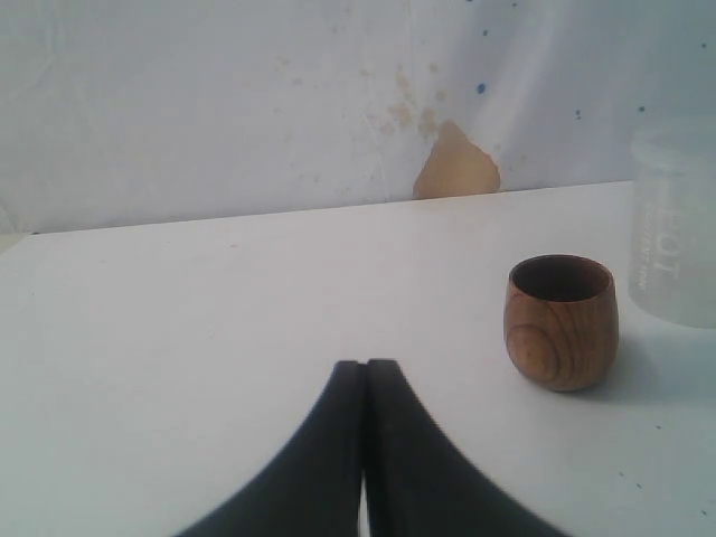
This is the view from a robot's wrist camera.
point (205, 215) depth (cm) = 76
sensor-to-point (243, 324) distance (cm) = 51
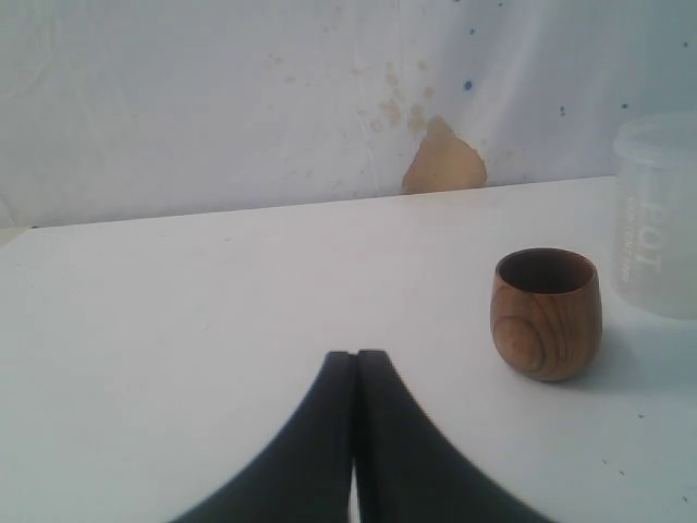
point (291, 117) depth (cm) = 67
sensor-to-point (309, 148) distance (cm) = 70
